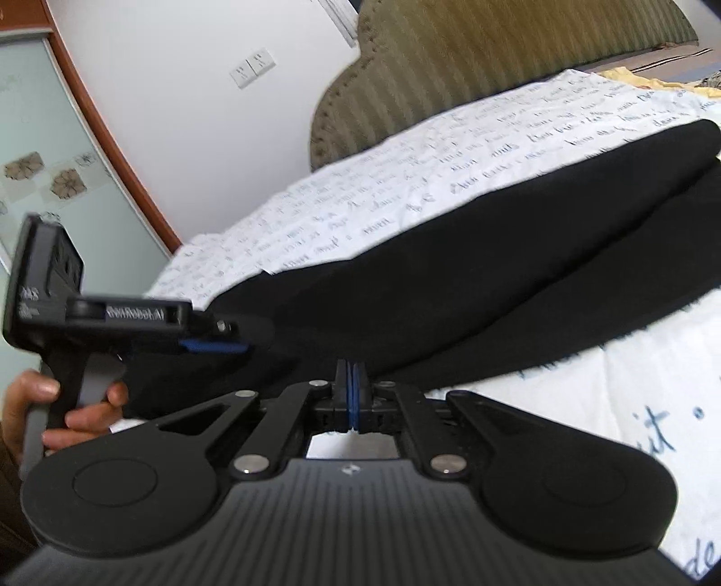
how far point (484,366) from point (442,313)
[centimeters] A rough figure will do. Answer: approx. 5 cm
So is point (563,420) further from the camera than 20 cm, would you say? Answer yes or no. Answer: no
What is the distance between the camera and point (356,196)? [centimeters] A rough figure will do. Answer: approx. 54 cm
In this picture, how far from the camera is point (294,476)? [centimeters] A rough figure will do. Answer: approx. 5 cm
Which is closer: point (484,366), point (434,153)? Answer: point (484,366)
For point (442,313) and point (229,48), whose distance to the camera is larger? Answer: point (229,48)
